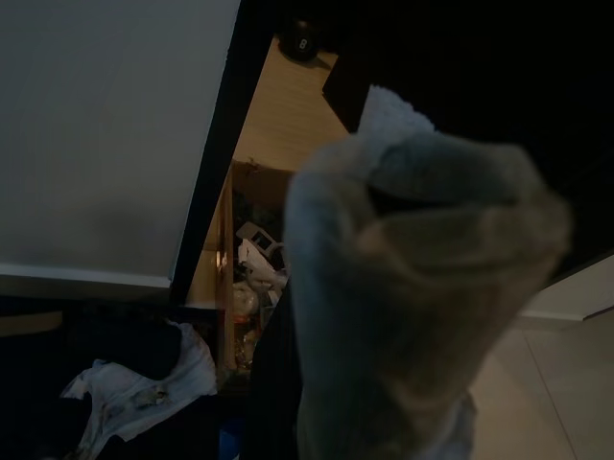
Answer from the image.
What depth would a depth sensor at the camera report for the spot at (89, 116) in centimeters? A rough figure will do. Return JSON.
=> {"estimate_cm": 38}
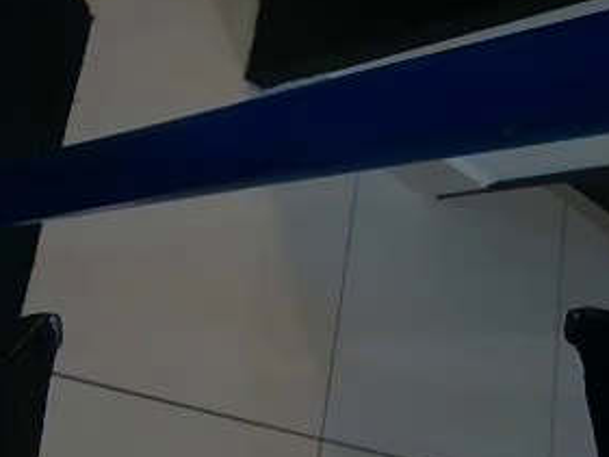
What depth would a depth sensor at the camera report for the spot at (261, 325) in centimeters? A rough figure will do. Return JSON.
=> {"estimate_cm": 89}
